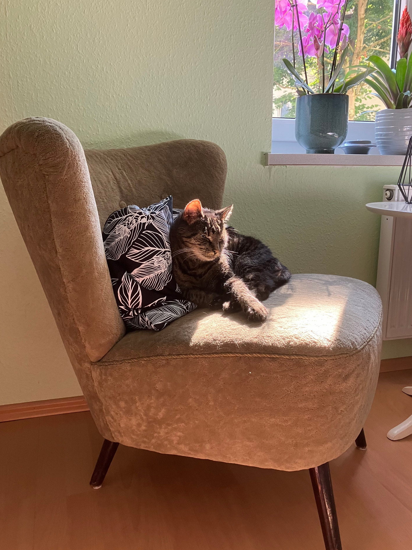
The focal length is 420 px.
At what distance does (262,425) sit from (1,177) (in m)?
0.72

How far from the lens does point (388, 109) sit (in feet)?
5.44

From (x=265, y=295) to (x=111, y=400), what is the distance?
45cm

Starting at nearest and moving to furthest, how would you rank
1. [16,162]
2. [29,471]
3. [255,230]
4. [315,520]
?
[16,162]
[315,520]
[29,471]
[255,230]

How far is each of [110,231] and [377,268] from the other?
3.86 ft

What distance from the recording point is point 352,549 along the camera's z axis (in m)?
0.93

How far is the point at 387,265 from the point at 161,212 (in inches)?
39.3

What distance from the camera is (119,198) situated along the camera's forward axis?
49.7 inches

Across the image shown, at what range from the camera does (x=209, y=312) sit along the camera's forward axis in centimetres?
102

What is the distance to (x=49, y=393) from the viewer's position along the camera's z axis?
1508 millimetres

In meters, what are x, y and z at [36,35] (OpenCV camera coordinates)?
(-0.51, -0.72, 1.27)

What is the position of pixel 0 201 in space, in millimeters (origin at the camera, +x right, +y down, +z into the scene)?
(-646, -232, 1338)

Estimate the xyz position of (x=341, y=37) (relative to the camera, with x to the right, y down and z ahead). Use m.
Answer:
(0.54, -0.94, 1.68)

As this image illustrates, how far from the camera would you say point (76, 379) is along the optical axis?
5.05 feet

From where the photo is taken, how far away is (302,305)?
995 millimetres

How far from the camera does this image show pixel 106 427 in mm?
955

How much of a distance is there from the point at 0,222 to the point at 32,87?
427 mm

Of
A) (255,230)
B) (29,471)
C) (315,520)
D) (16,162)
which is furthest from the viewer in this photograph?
(255,230)

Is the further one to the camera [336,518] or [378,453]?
[378,453]

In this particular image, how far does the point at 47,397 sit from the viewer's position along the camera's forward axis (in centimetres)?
151

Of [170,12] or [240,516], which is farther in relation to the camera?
[170,12]

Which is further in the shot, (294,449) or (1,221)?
(1,221)

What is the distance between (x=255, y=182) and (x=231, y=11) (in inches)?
22.2
